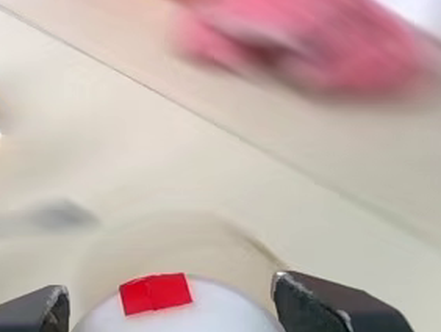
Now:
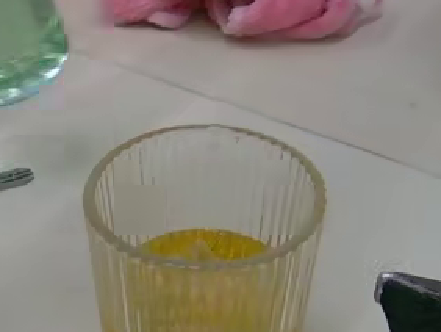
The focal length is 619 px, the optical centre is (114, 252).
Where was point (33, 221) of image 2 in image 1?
[84, 260]
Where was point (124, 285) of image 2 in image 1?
out of view
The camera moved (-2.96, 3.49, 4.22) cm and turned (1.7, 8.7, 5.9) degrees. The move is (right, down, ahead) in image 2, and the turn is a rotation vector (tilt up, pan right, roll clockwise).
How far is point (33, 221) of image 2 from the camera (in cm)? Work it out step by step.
Same point in image 1: (84, 260)
Lens distortion: small
Without the rotation = (84, 260) rotated by (-1.7, -8.7, -5.9) degrees = (-10, 287)
Shift in y = 287 − 221 = 66 px
Pixels from centre = 287 − 252 = 35 px
Depth = (focal length × move down − pixels from centre × move ahead) ÷ shift = (619 × 3.49 − 35 × 4.22) ÷ 66 = (2160.31 − 147.7) ÷ 66 = 2012.61 ÷ 66 = 30.5 cm
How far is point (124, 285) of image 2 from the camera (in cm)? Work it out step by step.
Same point in image 1: out of view, so can't triangulate
Estimated depth ≈ 16.8 cm
